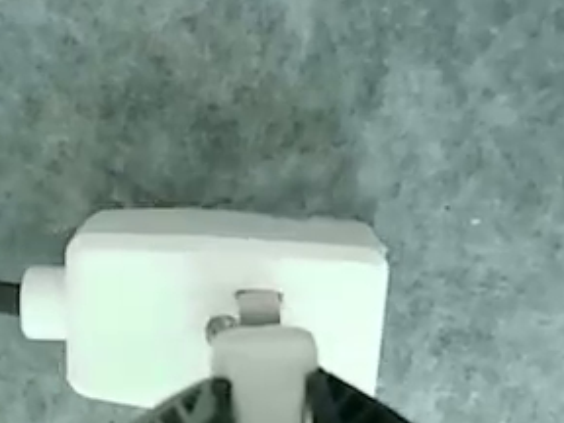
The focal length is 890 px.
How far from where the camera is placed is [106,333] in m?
0.17

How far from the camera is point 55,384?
22.0cm

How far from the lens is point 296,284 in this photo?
6.22 inches

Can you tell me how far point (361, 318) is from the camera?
0.523 feet

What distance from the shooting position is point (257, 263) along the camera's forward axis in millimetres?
158

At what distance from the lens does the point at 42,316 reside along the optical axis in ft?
0.58

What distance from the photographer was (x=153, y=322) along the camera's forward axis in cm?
16.4
